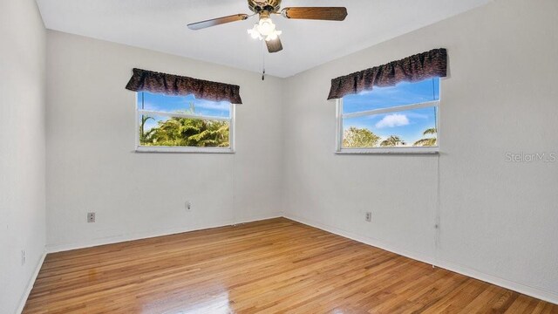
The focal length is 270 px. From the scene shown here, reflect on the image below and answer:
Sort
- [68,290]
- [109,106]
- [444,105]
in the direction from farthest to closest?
1. [109,106]
2. [444,105]
3. [68,290]

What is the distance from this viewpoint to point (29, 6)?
217 cm

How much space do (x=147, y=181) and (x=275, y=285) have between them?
2.22 m

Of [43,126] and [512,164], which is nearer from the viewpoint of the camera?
[512,164]

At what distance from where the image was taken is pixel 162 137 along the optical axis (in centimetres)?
369

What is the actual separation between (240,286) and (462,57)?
289cm

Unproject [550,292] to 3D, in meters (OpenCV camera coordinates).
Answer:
(2.07, 1.03, 2.06)

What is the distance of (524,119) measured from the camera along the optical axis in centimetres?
219

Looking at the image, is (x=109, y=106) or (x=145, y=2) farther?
(x=109, y=106)

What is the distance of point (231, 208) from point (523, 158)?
3489mm

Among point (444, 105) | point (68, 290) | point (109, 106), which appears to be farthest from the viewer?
point (109, 106)

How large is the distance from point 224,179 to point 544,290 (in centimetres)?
361

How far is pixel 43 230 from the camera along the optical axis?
2.81 meters

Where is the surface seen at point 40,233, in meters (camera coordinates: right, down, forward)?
(-2.35, 0.75, 2.67)

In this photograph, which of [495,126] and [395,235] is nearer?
[495,126]

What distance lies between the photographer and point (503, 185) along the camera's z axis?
7.55ft

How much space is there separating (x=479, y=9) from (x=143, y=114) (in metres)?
3.83

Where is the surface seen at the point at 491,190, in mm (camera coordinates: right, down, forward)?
(1858, 294, 2371)

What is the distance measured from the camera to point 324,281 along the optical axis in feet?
7.76

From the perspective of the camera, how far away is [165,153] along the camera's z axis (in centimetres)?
365

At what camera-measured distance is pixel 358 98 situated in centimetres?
363

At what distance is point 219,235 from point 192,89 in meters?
2.04

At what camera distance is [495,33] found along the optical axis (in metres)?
2.34
